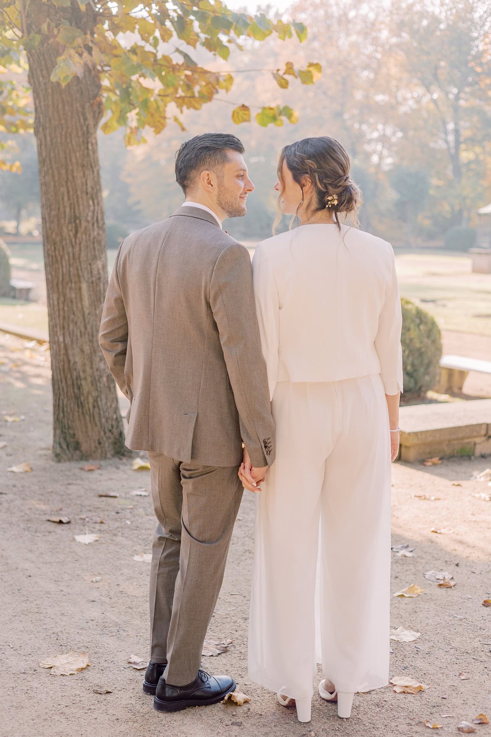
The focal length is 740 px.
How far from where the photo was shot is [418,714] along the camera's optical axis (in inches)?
104

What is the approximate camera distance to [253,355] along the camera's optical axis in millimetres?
2338

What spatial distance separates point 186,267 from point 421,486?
347 centimetres

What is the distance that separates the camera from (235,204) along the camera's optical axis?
8.35 ft

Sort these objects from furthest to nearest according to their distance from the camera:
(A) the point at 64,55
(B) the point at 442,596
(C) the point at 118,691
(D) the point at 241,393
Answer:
(A) the point at 64,55 → (B) the point at 442,596 → (C) the point at 118,691 → (D) the point at 241,393

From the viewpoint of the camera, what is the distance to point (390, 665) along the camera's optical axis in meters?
3.01

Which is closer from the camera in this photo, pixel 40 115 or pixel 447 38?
pixel 40 115

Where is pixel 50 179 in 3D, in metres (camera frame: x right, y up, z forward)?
(-1.40, 1.36, 5.34)

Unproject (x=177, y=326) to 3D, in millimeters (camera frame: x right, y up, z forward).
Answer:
(-222, 136, 2434)

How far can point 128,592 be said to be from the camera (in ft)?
12.1

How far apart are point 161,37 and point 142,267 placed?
11.5 feet

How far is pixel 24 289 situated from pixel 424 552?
51.4 feet

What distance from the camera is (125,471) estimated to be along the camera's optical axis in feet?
18.3

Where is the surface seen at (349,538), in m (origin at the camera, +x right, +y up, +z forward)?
(0.36, -0.58, 2.55)

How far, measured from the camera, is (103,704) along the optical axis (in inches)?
107

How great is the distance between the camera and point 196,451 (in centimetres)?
244

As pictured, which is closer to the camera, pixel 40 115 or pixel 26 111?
pixel 40 115

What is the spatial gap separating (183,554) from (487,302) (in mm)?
16286

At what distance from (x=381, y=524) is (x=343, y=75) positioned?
5064 centimetres

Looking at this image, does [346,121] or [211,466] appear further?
[346,121]

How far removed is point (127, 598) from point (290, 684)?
1.30 m

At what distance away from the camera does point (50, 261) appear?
18.0 ft

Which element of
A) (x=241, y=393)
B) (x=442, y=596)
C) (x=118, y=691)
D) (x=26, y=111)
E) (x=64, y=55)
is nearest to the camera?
(x=241, y=393)
